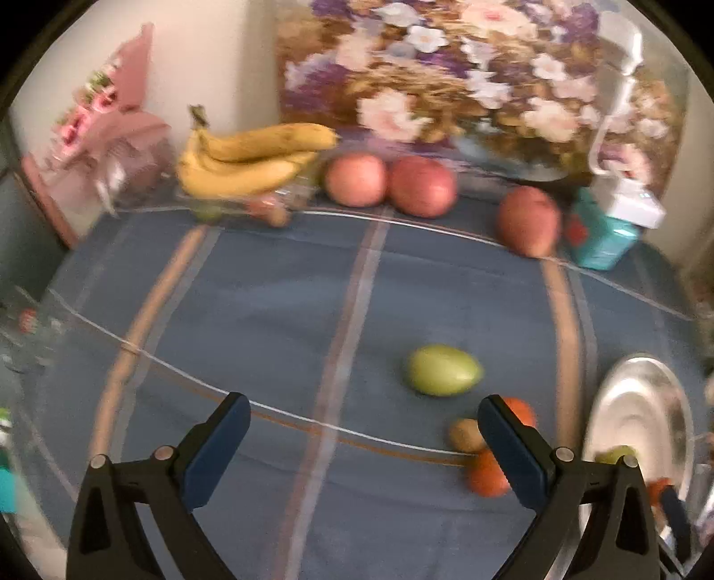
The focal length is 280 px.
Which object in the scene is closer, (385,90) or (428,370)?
(428,370)

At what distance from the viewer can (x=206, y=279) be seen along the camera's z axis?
26.2cm

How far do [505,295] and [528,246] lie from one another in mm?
70

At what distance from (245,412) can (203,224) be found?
0.316 m

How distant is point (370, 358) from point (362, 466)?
3.34 inches

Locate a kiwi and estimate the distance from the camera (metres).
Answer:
(467,435), 0.167 metres

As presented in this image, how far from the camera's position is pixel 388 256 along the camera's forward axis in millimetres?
268

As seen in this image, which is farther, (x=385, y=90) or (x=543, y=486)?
(x=385, y=90)

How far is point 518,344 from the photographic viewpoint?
8.49 inches

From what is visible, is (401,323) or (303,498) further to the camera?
(401,323)

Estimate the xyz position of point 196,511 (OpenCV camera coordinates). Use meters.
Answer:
(-0.132, 0.159, 0.146)

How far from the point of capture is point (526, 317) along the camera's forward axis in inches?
9.00

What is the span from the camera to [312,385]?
206 millimetres

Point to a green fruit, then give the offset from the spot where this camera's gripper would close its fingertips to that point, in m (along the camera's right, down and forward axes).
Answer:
(444, 370), offset (0.058, 0.005, 0.050)

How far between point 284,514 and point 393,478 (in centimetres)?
8.5

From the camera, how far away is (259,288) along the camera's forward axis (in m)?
0.254

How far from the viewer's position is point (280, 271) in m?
0.263

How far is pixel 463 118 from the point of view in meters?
0.253

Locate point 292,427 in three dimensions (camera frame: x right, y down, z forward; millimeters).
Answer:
(-51, 85, 189)
